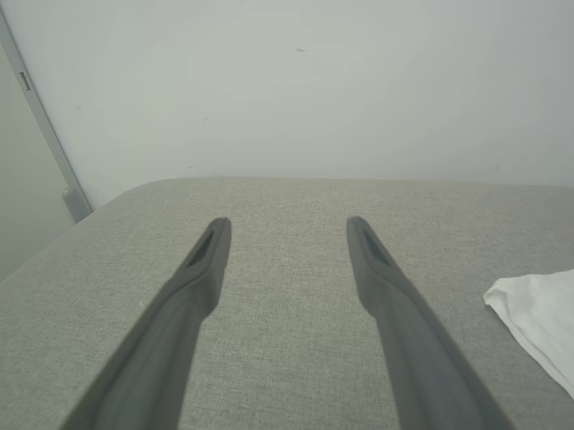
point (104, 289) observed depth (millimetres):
270
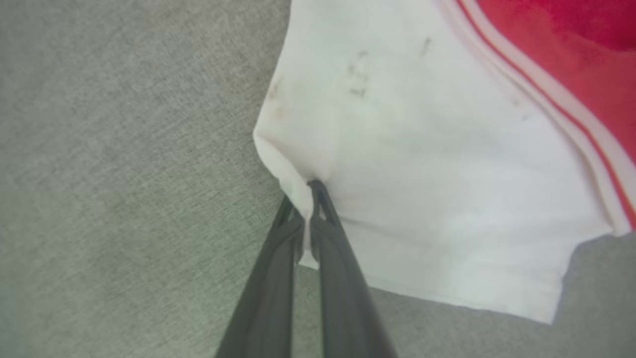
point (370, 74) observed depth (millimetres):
88
